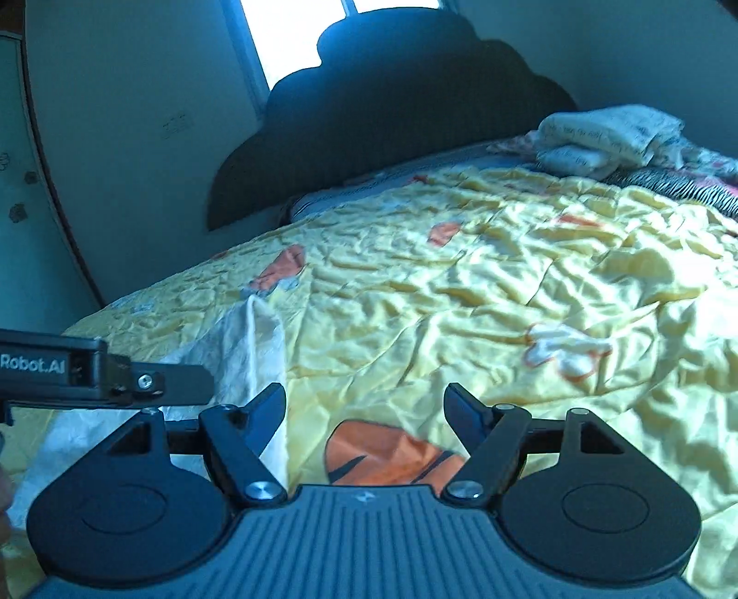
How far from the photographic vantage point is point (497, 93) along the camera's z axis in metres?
1.422

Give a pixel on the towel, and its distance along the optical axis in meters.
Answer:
(240, 360), 0.215 meters

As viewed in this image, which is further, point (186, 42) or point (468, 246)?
point (186, 42)

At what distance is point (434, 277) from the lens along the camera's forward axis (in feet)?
1.222

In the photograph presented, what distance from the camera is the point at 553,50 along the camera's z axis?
136.1 centimetres

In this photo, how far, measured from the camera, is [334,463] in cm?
20.0

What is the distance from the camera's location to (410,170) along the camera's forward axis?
1341 millimetres

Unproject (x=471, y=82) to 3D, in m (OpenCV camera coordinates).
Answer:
(0.518, -1.115, 1.378)

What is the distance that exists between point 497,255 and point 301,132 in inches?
49.87

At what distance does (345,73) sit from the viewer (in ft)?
4.143

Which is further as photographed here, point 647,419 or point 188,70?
point 188,70

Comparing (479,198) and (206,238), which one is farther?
(206,238)

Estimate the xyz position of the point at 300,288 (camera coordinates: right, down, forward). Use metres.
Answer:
(-0.088, -0.027, 0.458)

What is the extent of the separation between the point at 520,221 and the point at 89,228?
1.831 meters

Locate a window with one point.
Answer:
[295,32]

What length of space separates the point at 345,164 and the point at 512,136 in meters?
0.902

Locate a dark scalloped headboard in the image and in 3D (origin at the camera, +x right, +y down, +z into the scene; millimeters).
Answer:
(392,105), at (116, -917, 1367)

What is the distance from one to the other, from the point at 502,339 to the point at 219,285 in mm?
501

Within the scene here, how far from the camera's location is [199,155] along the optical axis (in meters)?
1.303

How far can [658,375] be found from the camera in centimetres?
16.3
